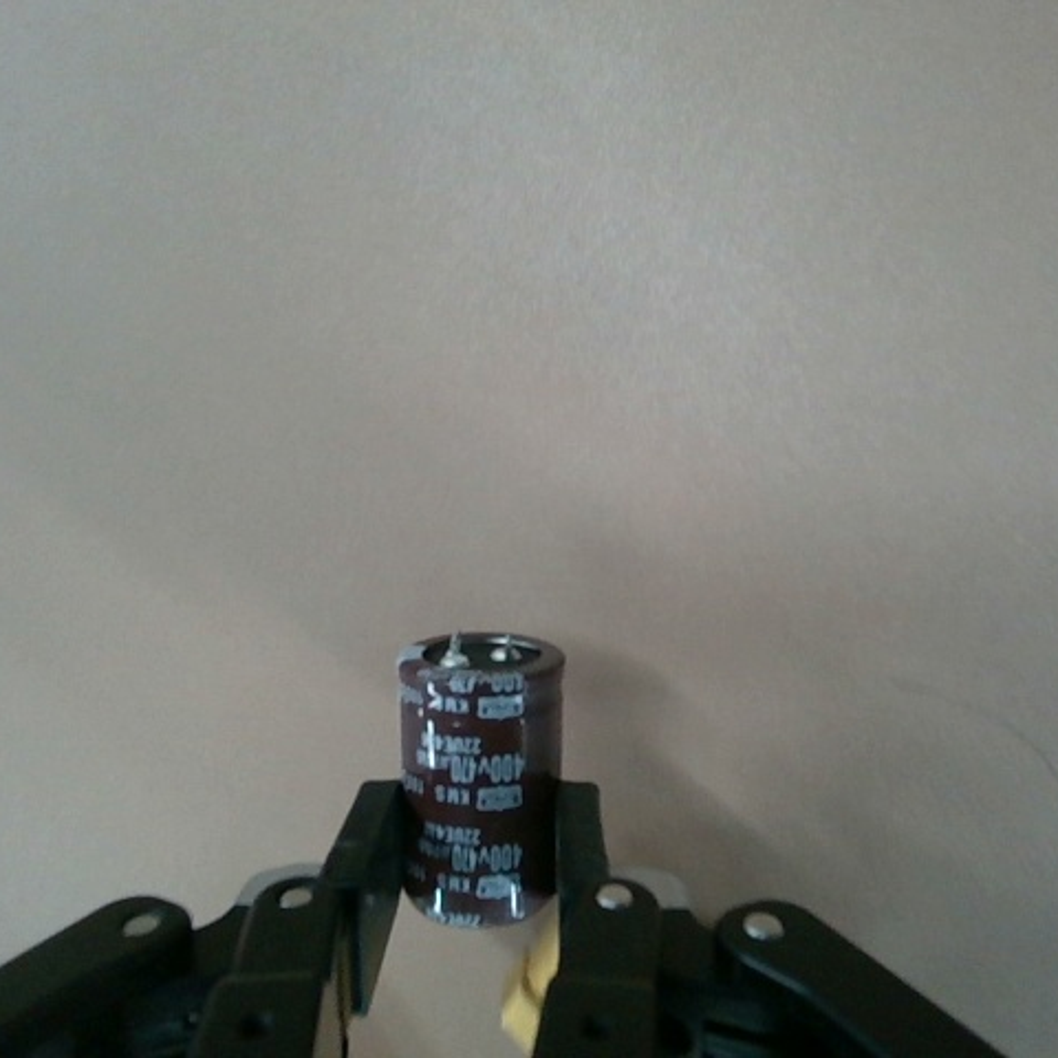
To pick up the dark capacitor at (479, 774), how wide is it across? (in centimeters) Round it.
3
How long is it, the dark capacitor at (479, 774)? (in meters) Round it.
0.05
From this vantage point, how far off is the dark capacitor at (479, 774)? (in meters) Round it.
0.14
